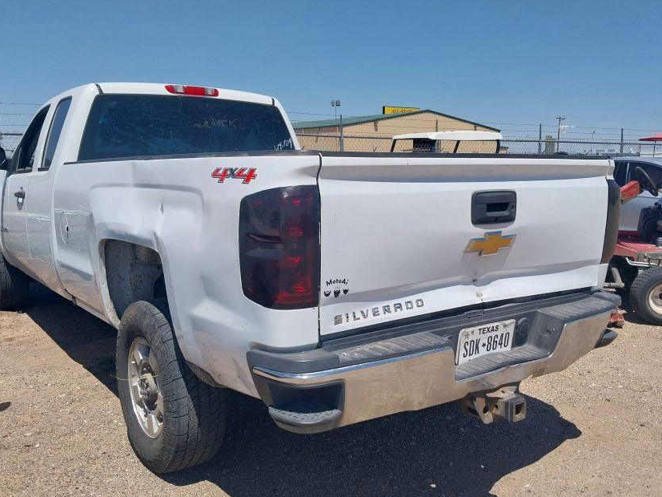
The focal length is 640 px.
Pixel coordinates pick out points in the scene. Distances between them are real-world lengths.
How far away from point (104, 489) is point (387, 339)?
1.80 m

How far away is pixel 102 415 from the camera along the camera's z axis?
4.27 m

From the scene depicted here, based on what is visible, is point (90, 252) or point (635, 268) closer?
point (90, 252)

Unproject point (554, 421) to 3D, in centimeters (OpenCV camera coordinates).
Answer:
(151, 117, 431)

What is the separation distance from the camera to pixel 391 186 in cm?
270

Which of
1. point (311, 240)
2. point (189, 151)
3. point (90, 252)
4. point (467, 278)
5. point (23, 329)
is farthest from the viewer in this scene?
point (23, 329)

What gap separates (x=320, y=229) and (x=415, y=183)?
0.52 m

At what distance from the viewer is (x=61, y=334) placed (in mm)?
6099

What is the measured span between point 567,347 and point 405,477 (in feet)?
3.74

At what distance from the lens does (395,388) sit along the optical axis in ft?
8.63

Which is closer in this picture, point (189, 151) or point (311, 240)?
point (311, 240)

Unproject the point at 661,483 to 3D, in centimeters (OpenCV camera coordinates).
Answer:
(182, 130, 349)

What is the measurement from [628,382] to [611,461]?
4.86 ft

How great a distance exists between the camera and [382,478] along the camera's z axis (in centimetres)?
353

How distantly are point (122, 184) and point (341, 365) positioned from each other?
1.68m

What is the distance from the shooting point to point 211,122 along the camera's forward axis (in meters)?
5.03

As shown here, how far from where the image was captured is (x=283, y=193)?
2454 millimetres

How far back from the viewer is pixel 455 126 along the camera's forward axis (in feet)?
106

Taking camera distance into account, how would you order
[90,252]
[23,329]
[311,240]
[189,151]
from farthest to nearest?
1. [23,329]
2. [189,151]
3. [90,252]
4. [311,240]

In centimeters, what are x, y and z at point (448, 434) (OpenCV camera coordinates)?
(76, 119, 409)

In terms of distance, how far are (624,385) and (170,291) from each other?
3.75 metres

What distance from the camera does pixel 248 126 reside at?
5.22 meters
